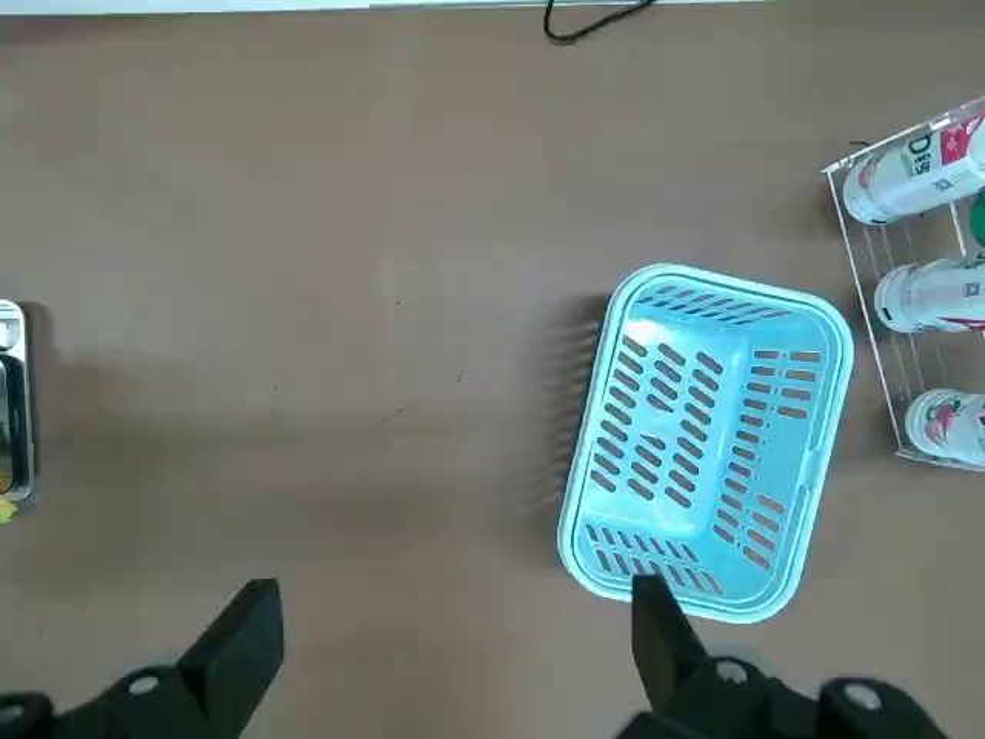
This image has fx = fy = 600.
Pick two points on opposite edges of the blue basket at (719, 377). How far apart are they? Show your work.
Real size ≈ 19.7 cm
Edges: (584, 417), (825, 472)
Size in pixels = √((825 − 584)² + (472 − 417)²) = 247 px
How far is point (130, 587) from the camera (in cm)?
62.5
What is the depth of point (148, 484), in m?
0.62
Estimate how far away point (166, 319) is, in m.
0.61
